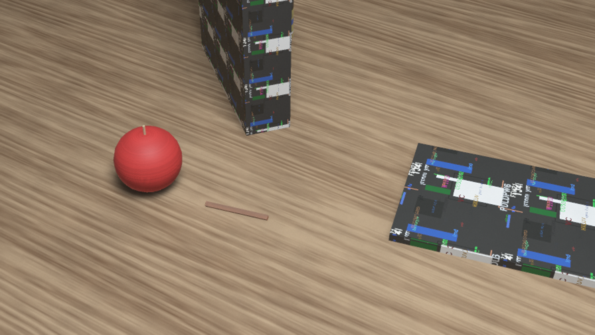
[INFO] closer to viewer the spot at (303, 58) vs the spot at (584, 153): the spot at (584, 153)
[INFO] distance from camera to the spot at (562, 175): 32 inches
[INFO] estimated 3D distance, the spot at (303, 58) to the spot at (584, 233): 17 inches
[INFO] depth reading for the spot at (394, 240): 29 inches
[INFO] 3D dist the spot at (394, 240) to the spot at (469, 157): 6 inches
